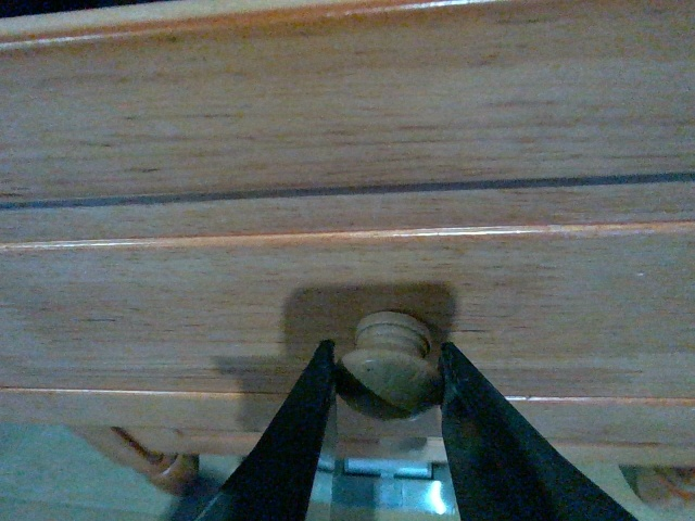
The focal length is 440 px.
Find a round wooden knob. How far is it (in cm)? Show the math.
Position in the image: (387, 382)
Edges: (389, 312), (389, 418)
Apparent span = 418 - 312 = 106 px
Actual span ≈ 2.3 cm
Depth = focal length × actual span / apparent span = 440 × 2.3 / 106 = 9.5 cm
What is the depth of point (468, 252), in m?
0.08
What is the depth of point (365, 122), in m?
0.07
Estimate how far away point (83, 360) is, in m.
0.13
